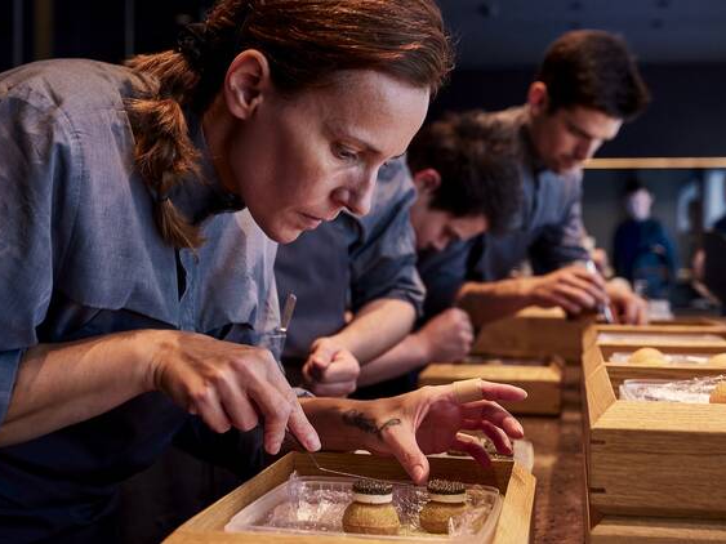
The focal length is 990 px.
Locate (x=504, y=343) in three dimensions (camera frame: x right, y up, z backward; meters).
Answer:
(0.45, -0.23, -3.15)

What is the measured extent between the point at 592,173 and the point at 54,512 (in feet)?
29.2

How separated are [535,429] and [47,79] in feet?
3.93

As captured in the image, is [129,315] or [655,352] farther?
[655,352]

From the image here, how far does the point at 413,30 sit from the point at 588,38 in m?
1.81

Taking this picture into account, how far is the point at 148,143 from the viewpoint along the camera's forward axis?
47.5 inches

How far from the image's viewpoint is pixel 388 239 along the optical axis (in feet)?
7.74

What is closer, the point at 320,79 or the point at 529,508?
the point at 529,508

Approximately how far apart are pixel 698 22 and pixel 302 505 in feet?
27.3

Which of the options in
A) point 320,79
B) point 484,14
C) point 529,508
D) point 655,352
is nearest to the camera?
point 529,508

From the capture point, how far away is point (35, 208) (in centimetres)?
108

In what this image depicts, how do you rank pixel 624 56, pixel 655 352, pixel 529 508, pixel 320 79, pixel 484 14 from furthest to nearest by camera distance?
pixel 484 14 > pixel 624 56 > pixel 655 352 > pixel 320 79 > pixel 529 508

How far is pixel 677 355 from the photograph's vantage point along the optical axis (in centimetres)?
166

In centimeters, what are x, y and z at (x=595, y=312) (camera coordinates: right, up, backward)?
(66, -12, -282)

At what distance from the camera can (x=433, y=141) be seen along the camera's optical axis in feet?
8.94

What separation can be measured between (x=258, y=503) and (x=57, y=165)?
17.5 inches

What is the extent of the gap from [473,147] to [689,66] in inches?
307

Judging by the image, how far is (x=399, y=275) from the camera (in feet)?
7.92

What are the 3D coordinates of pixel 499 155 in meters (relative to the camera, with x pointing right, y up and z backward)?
(0.37, 0.31, -2.66)

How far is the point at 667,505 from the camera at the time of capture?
85 centimetres

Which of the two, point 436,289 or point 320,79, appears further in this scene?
point 436,289

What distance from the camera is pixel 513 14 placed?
8.28 meters

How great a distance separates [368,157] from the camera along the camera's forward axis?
1185mm
